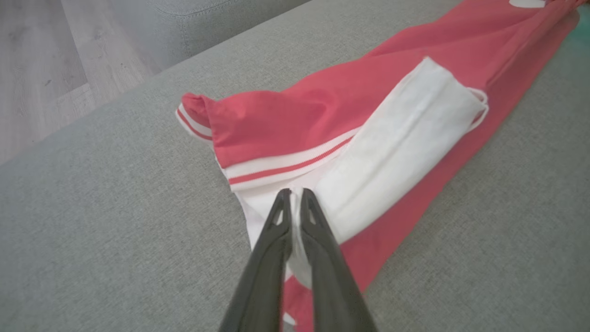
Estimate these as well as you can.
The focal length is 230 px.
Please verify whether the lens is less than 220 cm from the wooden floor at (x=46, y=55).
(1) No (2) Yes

2

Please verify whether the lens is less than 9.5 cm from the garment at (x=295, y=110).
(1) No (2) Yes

1

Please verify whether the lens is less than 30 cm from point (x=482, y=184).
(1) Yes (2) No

1

